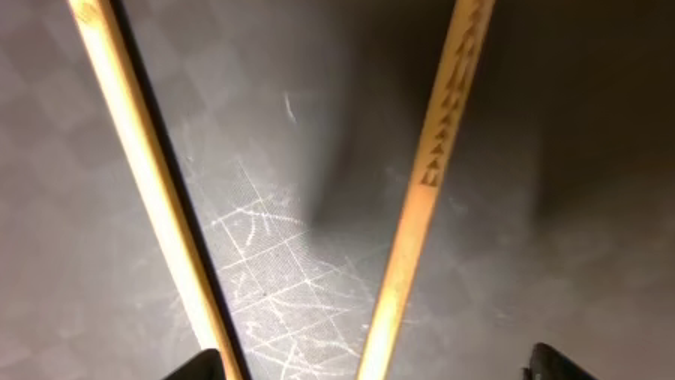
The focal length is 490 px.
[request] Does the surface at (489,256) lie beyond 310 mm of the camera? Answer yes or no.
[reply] no
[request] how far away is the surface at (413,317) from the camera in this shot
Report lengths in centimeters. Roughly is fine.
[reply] 13
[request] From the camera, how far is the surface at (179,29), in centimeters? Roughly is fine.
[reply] 12
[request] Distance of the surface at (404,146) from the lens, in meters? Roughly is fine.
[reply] 0.12
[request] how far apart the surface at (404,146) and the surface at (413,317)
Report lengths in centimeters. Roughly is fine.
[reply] 5
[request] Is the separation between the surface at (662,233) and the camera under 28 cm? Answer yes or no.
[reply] yes
